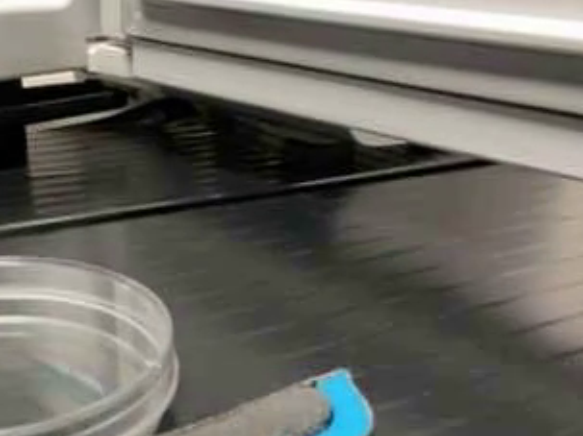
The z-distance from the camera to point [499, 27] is 288mm.
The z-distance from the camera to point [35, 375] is 214mm.
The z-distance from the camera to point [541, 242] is 344mm.
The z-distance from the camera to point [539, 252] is 334mm.
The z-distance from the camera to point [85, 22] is 456mm.
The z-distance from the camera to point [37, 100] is 437mm.
